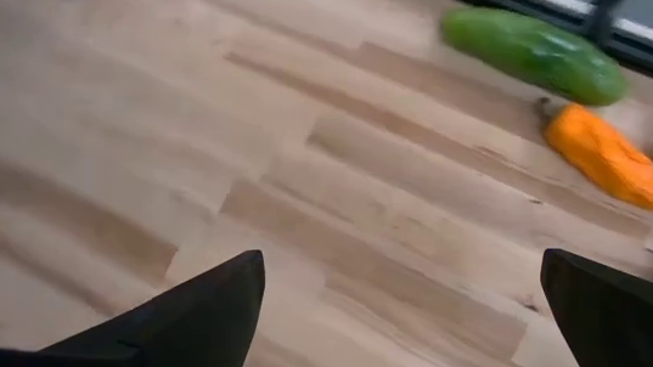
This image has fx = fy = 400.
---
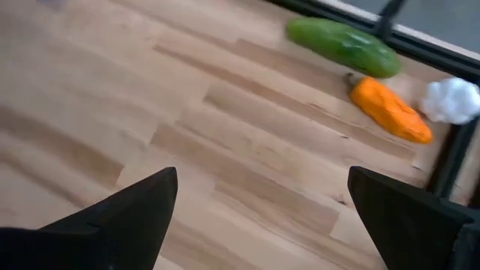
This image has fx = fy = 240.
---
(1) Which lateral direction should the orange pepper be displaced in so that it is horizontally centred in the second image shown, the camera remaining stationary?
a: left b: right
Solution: a
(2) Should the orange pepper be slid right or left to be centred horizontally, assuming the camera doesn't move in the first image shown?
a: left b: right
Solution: a
